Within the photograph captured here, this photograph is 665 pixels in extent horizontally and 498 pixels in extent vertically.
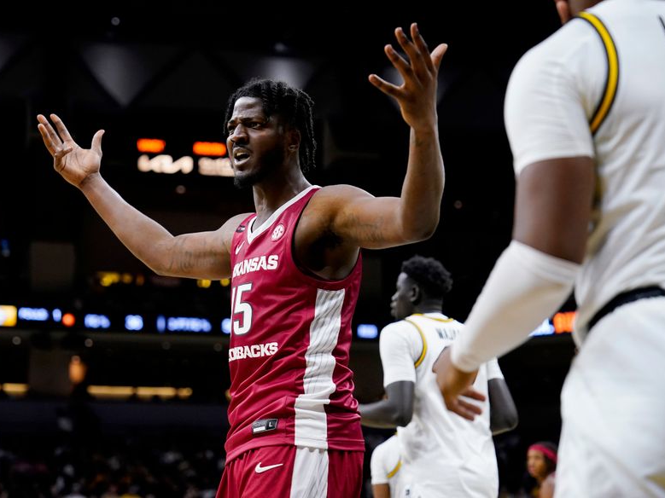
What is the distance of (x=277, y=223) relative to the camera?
3.17 meters

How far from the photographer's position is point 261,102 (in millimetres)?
3429

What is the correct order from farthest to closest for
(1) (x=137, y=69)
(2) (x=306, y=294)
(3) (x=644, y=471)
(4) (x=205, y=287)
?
(4) (x=205, y=287), (1) (x=137, y=69), (2) (x=306, y=294), (3) (x=644, y=471)

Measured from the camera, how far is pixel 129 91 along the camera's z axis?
52.2 feet

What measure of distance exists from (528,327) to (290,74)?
14945 mm

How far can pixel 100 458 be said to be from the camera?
53.6 ft

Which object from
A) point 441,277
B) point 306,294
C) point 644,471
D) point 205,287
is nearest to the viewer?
point 644,471

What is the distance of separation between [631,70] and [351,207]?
1342mm

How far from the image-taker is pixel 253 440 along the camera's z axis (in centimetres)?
297

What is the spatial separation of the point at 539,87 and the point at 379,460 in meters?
3.96

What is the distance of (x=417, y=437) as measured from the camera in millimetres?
4369

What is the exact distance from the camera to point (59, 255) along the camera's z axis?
19948 millimetres

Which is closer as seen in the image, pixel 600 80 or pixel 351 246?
pixel 600 80

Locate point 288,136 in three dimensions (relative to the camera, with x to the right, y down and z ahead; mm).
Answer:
(-169, -440, 3458)

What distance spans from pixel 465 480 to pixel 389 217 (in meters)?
2.03

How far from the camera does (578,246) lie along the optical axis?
1.62 meters

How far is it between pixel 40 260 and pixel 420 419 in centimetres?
1683

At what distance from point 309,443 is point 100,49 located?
14.3 meters

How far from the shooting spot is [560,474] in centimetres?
165

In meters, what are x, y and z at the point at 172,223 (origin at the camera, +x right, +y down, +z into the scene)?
(-3.90, -0.61, 21.61)

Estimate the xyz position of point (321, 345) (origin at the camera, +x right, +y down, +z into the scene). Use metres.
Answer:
(-0.04, 0.33, 3.02)

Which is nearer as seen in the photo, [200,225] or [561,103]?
[561,103]

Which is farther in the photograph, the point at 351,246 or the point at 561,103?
the point at 351,246
